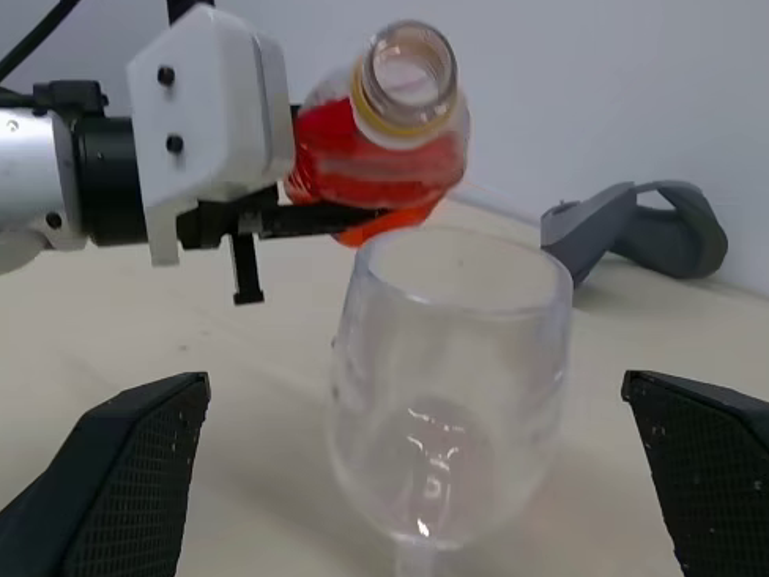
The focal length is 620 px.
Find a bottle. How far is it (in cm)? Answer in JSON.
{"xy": [382, 128], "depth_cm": 17.4}
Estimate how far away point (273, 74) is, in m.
0.17
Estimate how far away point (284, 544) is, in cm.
29.3
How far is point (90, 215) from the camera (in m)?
0.21
